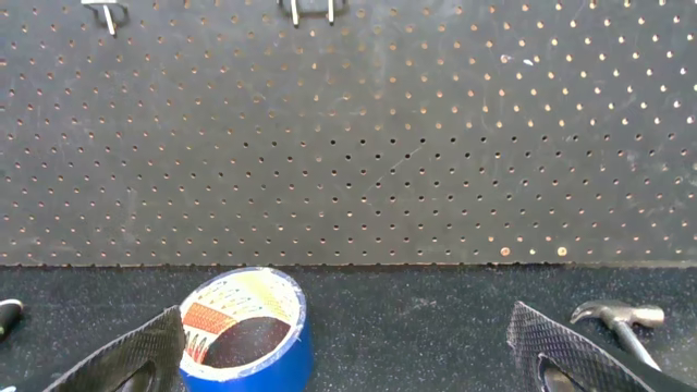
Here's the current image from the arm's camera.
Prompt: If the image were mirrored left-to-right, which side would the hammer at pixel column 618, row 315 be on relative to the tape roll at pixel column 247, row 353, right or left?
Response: left

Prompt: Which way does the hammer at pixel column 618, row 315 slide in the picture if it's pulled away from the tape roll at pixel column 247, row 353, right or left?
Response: right

